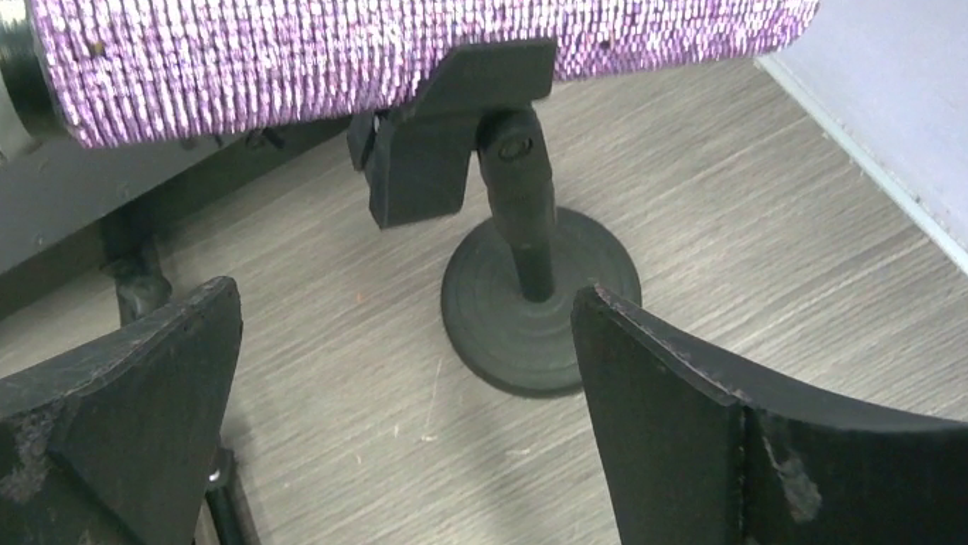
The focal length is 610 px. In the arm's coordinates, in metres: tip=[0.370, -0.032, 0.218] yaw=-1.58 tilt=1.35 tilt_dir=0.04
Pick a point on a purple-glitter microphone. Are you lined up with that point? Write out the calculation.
Purple-glitter microphone: pixel (130, 29)
Going straight down, the gripper lands at: (496, 427)
Gap right in the picture ≈ -0.028 m
Gap up in the picture ≈ 0.023 m
Picture right, in the arm's axes = (cos(yaw), sin(yaw)) = (cos(-1.58), sin(-1.58)) = (-0.009, -1.000)
Picture up, in the arm's axes = (-sin(yaw), cos(yaw)) = (1.000, -0.009)
Move = gap right * picture right + gap up * picture up = -0.028 * (-0.009, -1.000) + 0.023 * (1.000, -0.009) = (0.023, 0.028) m
New position = tip + move = (0.370, -0.032) + (0.023, 0.028) = (0.393, -0.004) m
Distance to move = sqrt(0.023^2 + 0.028^2) = 0.036 m
Lined up (within 0.02 m)? 0.036 >= 0.02, so no
